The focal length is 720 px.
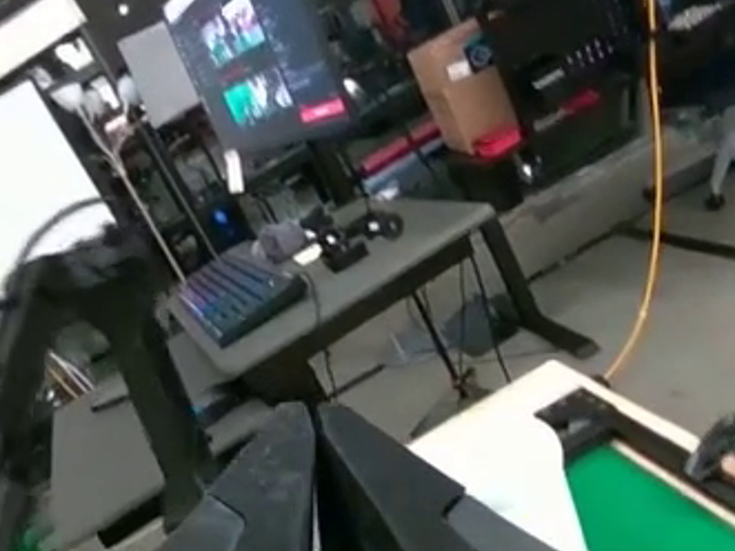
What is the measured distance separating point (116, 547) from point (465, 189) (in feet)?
6.725

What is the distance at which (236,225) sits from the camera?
3.526m

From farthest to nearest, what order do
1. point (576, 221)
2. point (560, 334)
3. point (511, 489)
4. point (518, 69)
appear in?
1. point (576, 221)
2. point (560, 334)
3. point (518, 69)
4. point (511, 489)

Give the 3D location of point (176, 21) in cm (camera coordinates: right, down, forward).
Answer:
(-37.2, -49.3, 138.0)

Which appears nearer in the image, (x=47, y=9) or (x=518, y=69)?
(x=518, y=69)

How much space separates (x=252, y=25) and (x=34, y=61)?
2713 millimetres

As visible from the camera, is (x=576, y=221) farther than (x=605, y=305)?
Yes

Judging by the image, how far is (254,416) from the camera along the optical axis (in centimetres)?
99.3

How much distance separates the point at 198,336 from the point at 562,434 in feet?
2.000

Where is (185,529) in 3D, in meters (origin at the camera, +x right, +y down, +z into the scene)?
(-0.017, 0.024, 0.064)

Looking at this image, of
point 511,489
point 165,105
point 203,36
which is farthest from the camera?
point 165,105

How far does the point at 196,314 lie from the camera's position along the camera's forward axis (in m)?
1.205

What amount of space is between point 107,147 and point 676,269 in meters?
2.465

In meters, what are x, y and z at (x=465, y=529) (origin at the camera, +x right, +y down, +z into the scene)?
(0.009, 0.024, 0.068)

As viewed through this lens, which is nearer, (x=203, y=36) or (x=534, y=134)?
(x=203, y=36)

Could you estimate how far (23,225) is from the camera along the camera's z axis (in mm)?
3083

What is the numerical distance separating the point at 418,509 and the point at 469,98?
2.465 meters

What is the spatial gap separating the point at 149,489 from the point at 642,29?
2.133 meters

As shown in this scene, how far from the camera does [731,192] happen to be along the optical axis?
10.924ft

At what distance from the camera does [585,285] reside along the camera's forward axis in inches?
122.12

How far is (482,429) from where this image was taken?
0.628 meters

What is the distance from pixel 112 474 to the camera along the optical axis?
1043 mm

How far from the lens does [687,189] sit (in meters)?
3.552
